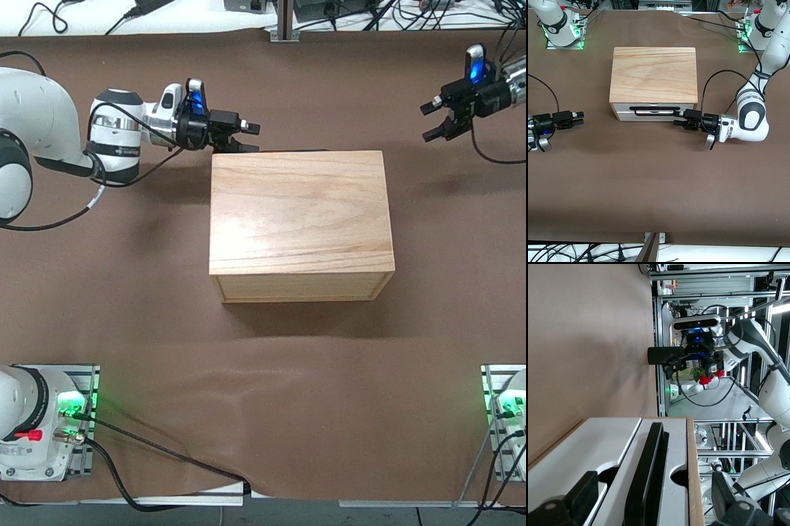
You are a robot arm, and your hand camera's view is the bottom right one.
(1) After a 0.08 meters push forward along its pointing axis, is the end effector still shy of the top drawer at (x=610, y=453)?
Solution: Yes
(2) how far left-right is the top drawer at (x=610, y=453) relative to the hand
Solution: Around 0.067 meters to the left.
